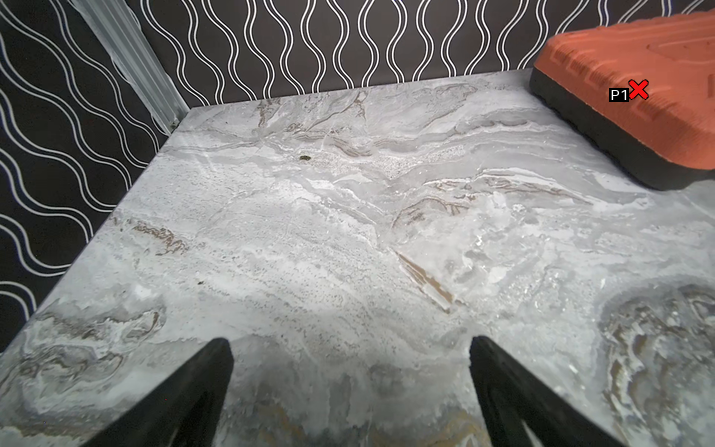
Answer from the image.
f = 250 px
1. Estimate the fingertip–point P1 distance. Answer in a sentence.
The distance from the fingertips to point P1 is 283 mm.
